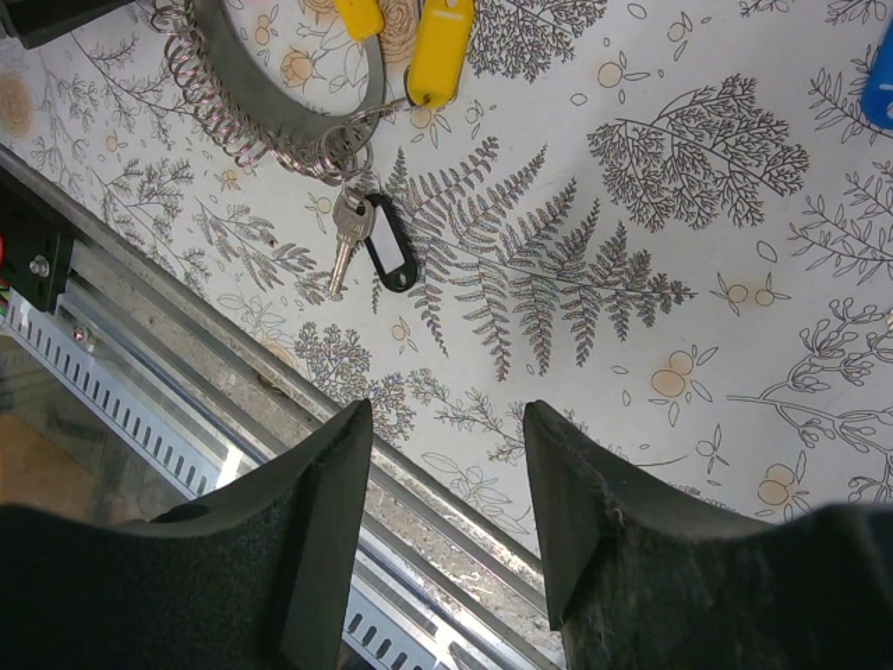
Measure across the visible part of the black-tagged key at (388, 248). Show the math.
Real size ≈ 4.7 cm
Opposite edges: (367, 196), (406, 289)
Apparent size = √((406 − 367)² + (289 − 196)²) = 101 px
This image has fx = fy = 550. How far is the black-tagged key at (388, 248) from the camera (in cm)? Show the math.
Distance from the camera = focal length × real size ÷ apparent size = 550 × 4.7 ÷ 101 = 25.6 cm
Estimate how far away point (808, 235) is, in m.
0.190
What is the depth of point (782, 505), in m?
0.212
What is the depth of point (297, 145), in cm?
27.0
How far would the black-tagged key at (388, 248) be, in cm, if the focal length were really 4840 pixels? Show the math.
Distance from the camera = focal length × real size ÷ apparent size = 4840 × 4.7 ÷ 101 = 225.2 cm
